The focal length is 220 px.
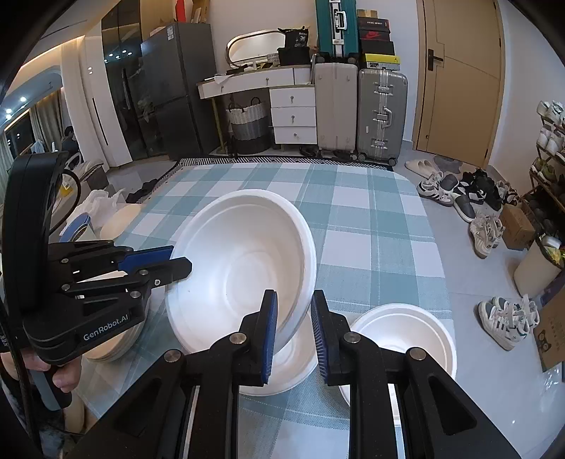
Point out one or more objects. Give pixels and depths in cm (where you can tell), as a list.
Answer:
- tan wooden door (462, 78)
- woven two-tone basket (247, 122): 166.9 cm
- silver ribbed hard-shell suitcase (381, 113): 129.8 cm
- white drawer chest (295, 115): 153.8 cm

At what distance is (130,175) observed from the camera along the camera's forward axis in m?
2.19

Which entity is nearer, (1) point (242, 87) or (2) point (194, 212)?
(2) point (194, 212)

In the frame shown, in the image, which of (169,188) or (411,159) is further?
(411,159)

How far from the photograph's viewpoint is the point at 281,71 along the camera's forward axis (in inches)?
50.06

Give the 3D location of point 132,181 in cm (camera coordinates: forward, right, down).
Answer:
(202.9, -195.2, -75.9)

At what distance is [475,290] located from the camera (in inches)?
28.94

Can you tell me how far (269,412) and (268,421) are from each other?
13mm

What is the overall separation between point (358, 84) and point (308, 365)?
5.579ft

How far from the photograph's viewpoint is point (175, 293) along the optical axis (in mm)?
156

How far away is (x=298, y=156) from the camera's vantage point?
1790 mm

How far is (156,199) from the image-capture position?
55.3cm

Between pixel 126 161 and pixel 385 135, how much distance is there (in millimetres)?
3402

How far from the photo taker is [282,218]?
0.536 feet

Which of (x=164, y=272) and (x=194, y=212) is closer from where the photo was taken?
(x=164, y=272)

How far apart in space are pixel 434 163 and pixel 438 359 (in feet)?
6.78

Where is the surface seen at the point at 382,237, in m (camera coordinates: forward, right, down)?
(0.374, 0.165, -0.011)

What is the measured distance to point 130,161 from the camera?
93.51 inches
